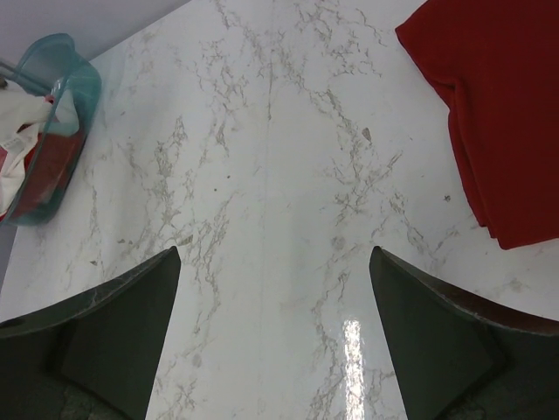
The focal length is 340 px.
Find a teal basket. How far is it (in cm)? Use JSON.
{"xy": [51, 67], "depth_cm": 69.5}
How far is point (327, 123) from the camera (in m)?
0.347
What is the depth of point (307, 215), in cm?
33.1
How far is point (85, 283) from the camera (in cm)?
49.4
